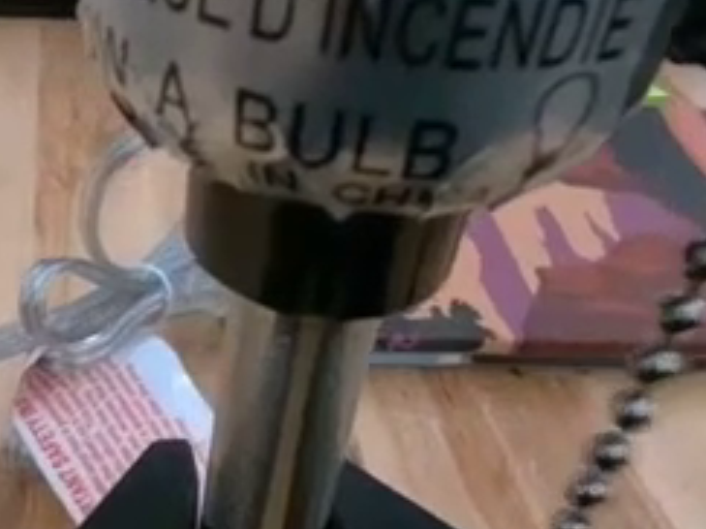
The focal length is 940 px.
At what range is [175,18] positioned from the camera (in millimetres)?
61

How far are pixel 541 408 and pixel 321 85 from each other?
0.803 ft

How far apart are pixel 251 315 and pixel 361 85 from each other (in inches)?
0.91

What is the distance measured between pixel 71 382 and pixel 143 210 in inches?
4.65

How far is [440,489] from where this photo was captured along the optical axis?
255 mm

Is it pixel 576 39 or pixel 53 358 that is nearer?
pixel 576 39

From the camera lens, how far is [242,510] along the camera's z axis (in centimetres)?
8.0

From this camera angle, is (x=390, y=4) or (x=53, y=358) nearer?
(x=390, y=4)

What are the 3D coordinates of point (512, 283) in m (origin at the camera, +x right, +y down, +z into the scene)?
(0.049, 0.007, 0.319)

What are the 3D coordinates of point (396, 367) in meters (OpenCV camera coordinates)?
(0.012, 0.032, 0.296)

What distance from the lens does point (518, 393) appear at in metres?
0.296

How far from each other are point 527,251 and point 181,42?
281mm

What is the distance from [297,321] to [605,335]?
0.249m

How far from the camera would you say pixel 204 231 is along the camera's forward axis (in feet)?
0.240

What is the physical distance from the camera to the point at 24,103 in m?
0.395

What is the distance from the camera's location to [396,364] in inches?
11.57

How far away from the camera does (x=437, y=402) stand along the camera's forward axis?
0.284m

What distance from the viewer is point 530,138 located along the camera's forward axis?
6.6 centimetres

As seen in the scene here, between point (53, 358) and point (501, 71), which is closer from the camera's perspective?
point (501, 71)

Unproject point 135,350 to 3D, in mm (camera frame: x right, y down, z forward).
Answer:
(-61, 24, 257)
